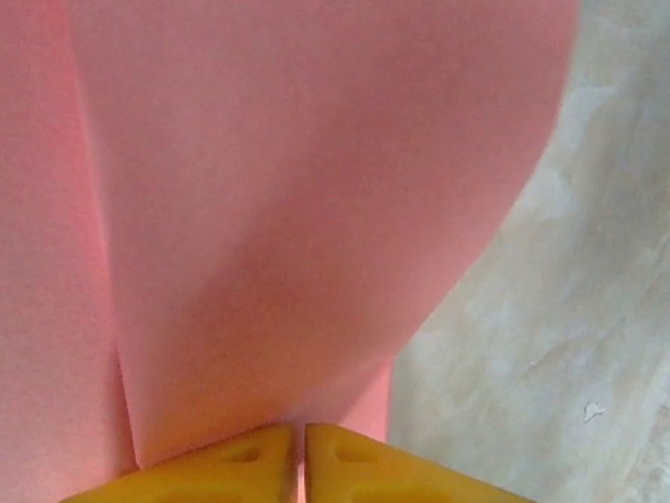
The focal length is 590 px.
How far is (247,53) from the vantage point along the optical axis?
0.211 ft

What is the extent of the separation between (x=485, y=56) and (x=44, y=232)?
6.9cm

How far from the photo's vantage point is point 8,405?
6.1 centimetres

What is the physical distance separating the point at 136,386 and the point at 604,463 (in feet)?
0.641

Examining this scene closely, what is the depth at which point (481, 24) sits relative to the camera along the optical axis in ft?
0.293

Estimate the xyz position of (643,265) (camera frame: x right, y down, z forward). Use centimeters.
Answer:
(9.1, 0.4, 18.2)

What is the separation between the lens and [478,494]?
0.228ft

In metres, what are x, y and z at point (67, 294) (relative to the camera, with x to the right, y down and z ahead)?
(-0.029, 0.005, 0.062)

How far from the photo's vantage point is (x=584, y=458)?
19.9cm

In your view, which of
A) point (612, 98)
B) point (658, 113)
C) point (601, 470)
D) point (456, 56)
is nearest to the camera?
point (456, 56)

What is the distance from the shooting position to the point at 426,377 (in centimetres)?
11.7

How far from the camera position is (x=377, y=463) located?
77 millimetres

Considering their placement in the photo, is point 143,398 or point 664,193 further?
point 664,193

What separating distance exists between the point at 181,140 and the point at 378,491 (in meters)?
0.047

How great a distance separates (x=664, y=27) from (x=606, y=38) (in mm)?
29

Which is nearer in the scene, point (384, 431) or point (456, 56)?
point (456, 56)

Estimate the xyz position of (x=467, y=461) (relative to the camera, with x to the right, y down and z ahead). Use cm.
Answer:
(3.0, 4.8, 14.0)

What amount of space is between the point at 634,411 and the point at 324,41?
0.668 feet

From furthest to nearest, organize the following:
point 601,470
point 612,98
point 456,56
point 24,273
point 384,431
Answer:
point 601,470 → point 612,98 → point 384,431 → point 456,56 → point 24,273

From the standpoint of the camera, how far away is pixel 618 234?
161mm

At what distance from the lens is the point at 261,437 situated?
8.4 cm

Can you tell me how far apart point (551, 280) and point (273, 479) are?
93mm

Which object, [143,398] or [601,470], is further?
[601,470]
